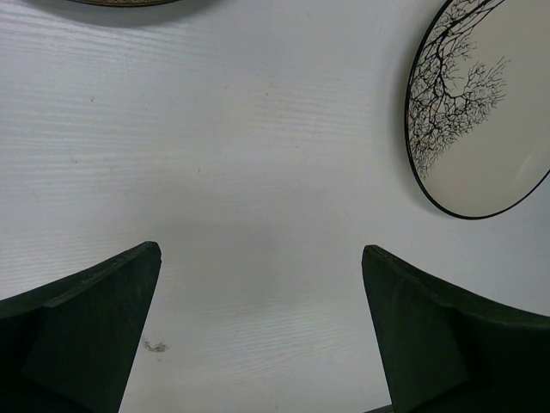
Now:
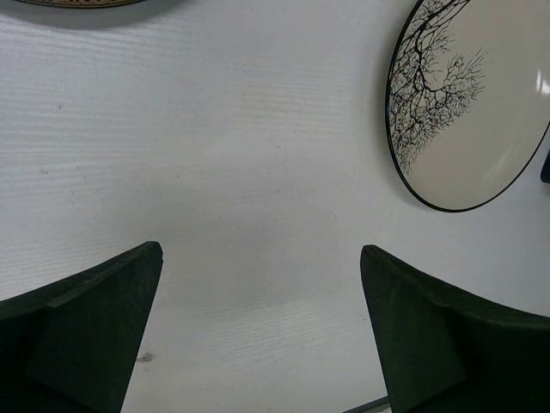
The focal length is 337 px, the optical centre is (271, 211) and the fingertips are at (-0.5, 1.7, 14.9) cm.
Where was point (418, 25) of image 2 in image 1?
[440, 31]
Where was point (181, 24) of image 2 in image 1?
[210, 24]
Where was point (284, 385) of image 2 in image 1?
[293, 385]
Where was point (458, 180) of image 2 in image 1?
[476, 187]
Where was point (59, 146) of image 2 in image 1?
[89, 137]
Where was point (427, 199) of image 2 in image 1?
[444, 205]
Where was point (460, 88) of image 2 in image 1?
[480, 95]
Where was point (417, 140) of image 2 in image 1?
[435, 146]
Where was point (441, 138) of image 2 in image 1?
[459, 144]
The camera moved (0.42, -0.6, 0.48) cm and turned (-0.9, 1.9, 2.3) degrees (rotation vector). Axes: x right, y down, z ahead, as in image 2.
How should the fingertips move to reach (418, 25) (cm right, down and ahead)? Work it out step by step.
In image 1: (440, 31)
Lens distortion: small
With the camera's turn undone = (440, 31) rotated by (0.9, -1.9, -2.3) degrees = (420, 21)
Disparity in y = 21 − 25 = -4 px, too small to triangulate
Estimated depth ≈ 25.6 cm
Right of the camera ≈ 11.3 cm
Down from the camera ≈ -14.3 cm
From the fingertips = (right, down, depth) − fingertips = (11.3, -14.3, 25.6) − (-0.5, 1.7, 14.9) = (11.8, -16.0, 10.7) cm
Is that point where the fingertips would close? no
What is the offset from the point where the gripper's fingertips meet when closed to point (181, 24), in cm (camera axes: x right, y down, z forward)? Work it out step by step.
In image 1: (210, 24)
Lens distortion: small
With the camera's turn undone = (210, 24) rotated by (0.9, -1.9, -2.3) degrees = (190, 19)
Disparity in x = 190 − 181 = 9 px, too small to triangulate
Estimated depth ≈ 20.9 cm
Right of the camera = (x − centre x) × depth ÷ focal length = (181 − 271) × 20.9 ÷ 337 = -5.6 cm
Down from the camera = (y − centre y) × depth ÷ focal length = (24 − 211) × 20.9 ÷ 337 = -11.6 cm
From the fingertips = (right, down, depth) − fingertips = (-5.6, -11.6, 20.9) − (-0.5, 1.7, 14.9) = (-5.1, -13.3, 6.0) cm
Is that point where the fingertips would close? no
